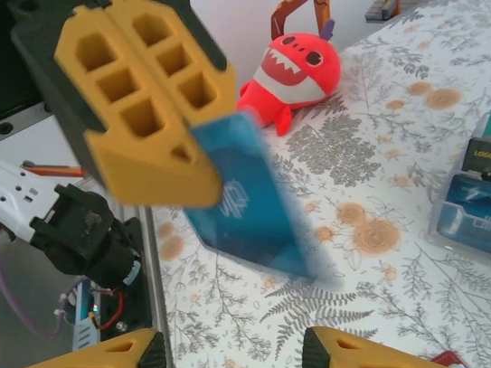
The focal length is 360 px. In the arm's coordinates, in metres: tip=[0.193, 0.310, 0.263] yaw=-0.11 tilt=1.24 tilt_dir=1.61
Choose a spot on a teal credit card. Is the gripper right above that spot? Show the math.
Teal credit card: at (254, 217)
Going straight down, the gripper lands: below the image
Gap right in the image ≈ 0.012 m
Gap up in the image ≈ 0.032 m
Image right, in the arm's axes = (cos(yaw), sin(yaw)) = (cos(-0.11), sin(-0.11)) = (0.994, -0.110)
Image up, in the arm's axes = (-sin(yaw), cos(yaw)) = (0.110, 0.994)
Move = gap right * image right + gap up * image up = 0.012 * (0.994, -0.110) + 0.032 * (0.110, 0.994) = (0.015, 0.030) m
Target = tip + move = (0.193, 0.310) + (0.015, 0.030) = (0.208, 0.340) m
Length of the move = sqrt(0.015^2 + 0.030^2) = 0.034 m
Lined up (within 0.02 m)? 0.034 >= 0.02, so no
